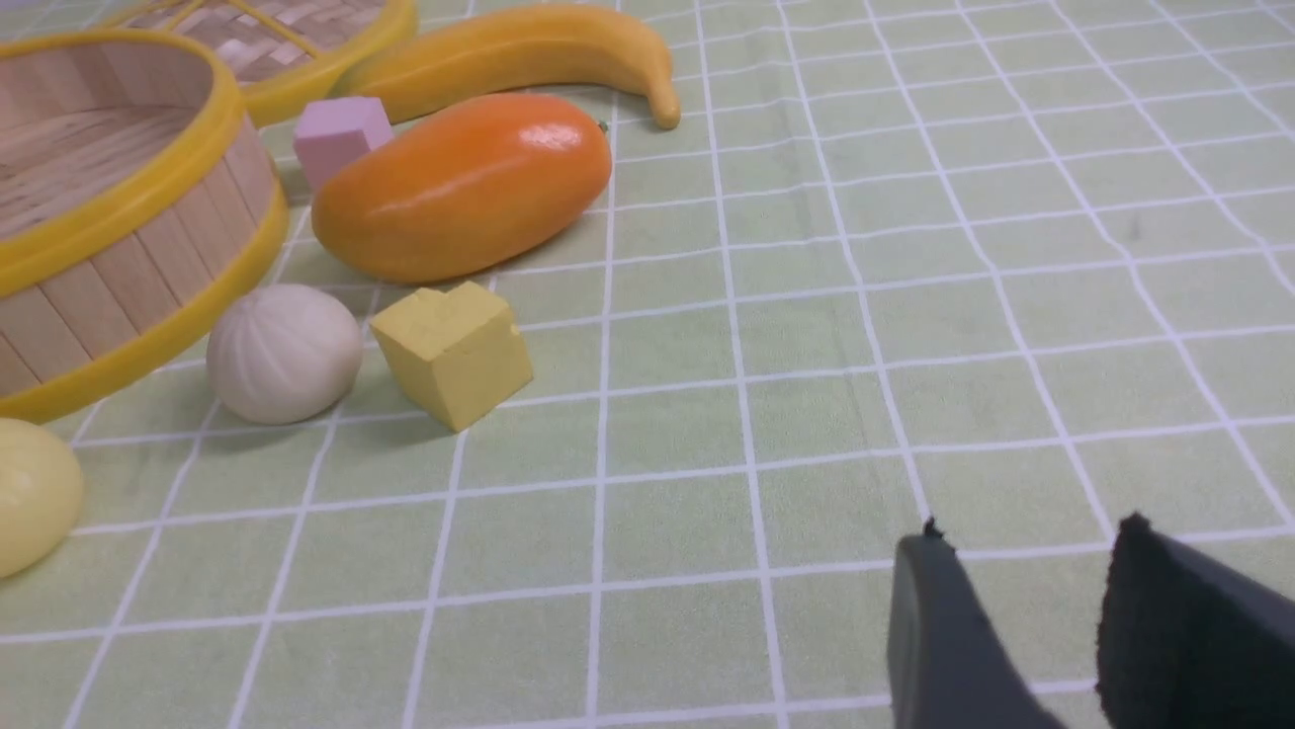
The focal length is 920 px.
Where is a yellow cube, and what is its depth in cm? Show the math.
Pixel: (447, 335)
Opposite edges: (421, 289), (490, 409)
Size in the image = sqrt((490 - 421)**2 + (409 - 289)**2) = 138 px
True size ~ 4.7 cm
Distance from the camera = focal length * true size / size in the image = 920 * 4.7 / 138 = 31.3 cm
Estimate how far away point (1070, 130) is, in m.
0.401
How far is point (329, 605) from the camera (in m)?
0.267
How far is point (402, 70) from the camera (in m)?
0.472
